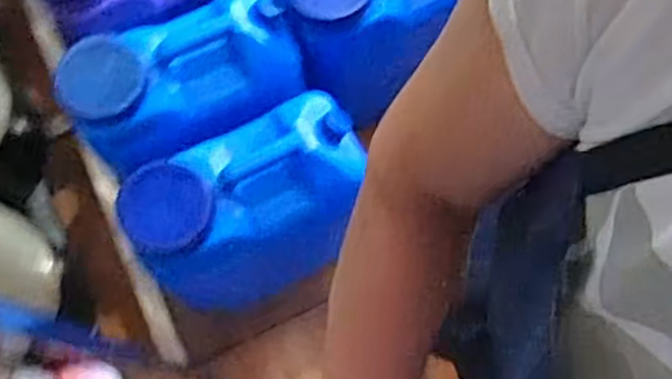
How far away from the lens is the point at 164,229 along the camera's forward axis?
3.301 feet

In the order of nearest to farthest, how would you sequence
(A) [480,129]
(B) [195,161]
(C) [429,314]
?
1. (A) [480,129]
2. (C) [429,314]
3. (B) [195,161]

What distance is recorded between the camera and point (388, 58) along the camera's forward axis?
1149 millimetres

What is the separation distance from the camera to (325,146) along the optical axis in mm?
1029

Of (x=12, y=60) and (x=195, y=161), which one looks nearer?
(x=195, y=161)

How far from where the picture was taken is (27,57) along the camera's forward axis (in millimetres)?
1470

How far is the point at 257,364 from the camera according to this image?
1369mm

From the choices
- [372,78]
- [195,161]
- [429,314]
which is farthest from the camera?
[372,78]

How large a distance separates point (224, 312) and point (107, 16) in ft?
1.687

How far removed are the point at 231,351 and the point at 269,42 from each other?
0.551 m

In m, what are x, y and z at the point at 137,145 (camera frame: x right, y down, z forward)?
(-0.285, -0.063, 1.132)

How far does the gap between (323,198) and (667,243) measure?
86.0 centimetres

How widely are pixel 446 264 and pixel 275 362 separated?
0.990m

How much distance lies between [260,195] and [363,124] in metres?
0.239

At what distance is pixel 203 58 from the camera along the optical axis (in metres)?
1.101

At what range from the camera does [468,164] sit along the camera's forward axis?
1.300ft

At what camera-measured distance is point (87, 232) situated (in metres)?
1.385

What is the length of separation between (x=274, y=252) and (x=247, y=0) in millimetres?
370

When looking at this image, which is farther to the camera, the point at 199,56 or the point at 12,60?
the point at 12,60

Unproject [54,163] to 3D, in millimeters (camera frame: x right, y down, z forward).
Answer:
(-477, -44, 1339)

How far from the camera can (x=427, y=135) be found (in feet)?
1.272

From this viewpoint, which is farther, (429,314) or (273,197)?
(273,197)

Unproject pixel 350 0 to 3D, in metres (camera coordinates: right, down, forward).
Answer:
(0.021, -0.266, 1.098)
